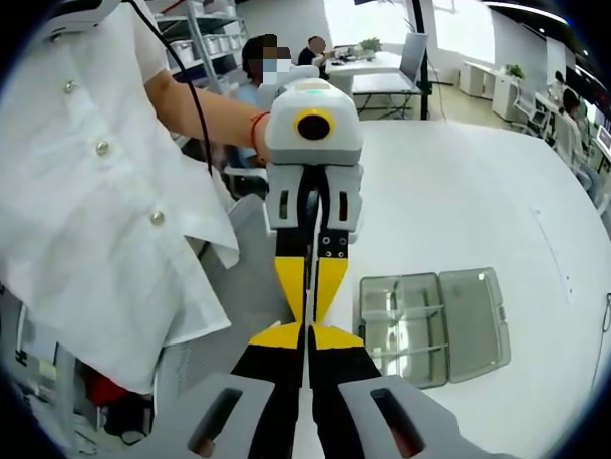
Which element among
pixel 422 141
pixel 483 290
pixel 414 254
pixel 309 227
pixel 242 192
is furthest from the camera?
pixel 242 192

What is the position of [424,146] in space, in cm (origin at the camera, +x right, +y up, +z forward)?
(35.6, 24.9, 52.7)

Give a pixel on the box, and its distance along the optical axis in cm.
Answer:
[398,326], 26.5 cm

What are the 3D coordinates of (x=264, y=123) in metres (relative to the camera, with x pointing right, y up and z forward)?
(-0.047, 0.120, 0.215)

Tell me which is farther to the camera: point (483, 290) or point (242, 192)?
point (242, 192)

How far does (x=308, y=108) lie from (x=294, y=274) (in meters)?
0.111

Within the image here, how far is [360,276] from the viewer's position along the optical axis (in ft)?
1.089

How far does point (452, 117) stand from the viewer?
2151mm

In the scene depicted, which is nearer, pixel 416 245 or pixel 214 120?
pixel 214 120

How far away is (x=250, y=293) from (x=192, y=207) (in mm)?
148

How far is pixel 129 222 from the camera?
131 mm

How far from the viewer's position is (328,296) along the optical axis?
0.446 feet

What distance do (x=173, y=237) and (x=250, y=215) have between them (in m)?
0.137

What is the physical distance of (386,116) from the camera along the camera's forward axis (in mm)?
2181

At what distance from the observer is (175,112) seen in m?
0.236

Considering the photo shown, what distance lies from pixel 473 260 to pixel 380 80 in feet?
2.692

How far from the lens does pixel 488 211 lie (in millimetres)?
341

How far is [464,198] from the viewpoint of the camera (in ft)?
1.244
